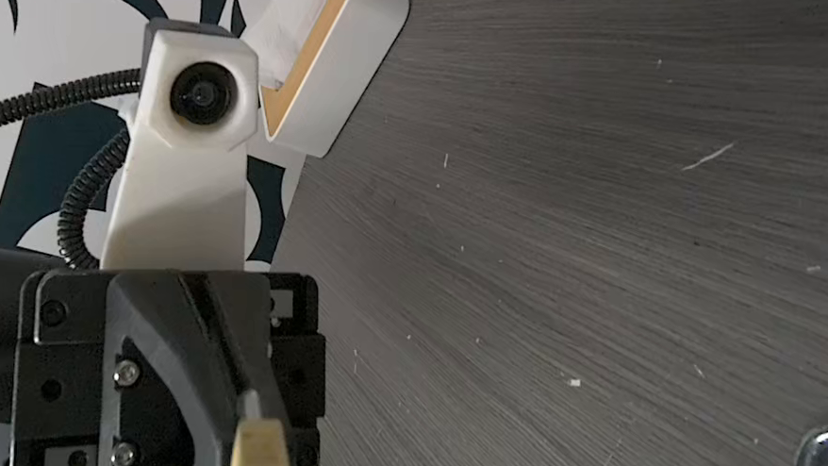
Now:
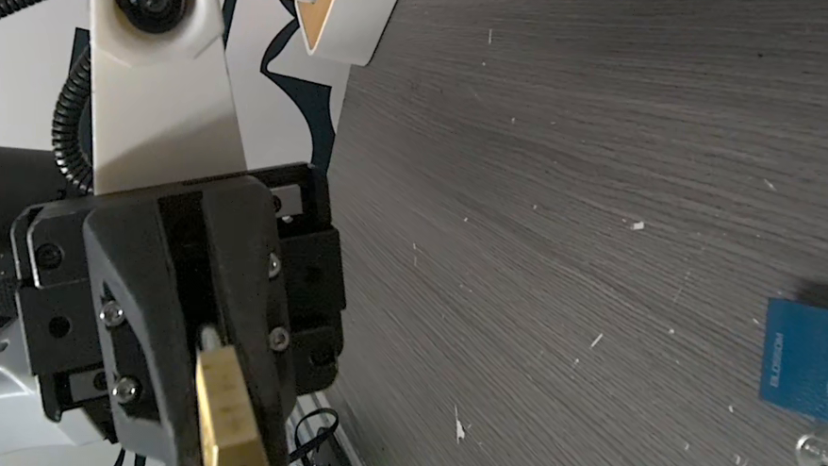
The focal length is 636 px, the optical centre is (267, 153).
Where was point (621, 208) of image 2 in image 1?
[560, 361]
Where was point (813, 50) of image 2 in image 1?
[743, 251]
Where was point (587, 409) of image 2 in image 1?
out of view
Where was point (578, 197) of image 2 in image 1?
[520, 341]
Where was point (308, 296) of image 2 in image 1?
moved
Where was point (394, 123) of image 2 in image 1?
[345, 222]
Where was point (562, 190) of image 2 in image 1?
[505, 329]
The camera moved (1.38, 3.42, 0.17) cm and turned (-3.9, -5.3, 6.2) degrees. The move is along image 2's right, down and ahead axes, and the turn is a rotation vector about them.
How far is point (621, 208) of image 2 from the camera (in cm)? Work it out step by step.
Match in image 1: (560, 361)
Lens distortion: small, but non-square pixels can throw off triangulation
Depth by eye ≈ 31.1 cm
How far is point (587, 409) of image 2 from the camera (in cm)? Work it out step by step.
Match in image 1: out of view, so can't triangulate
Depth by eye ≈ 31.2 cm
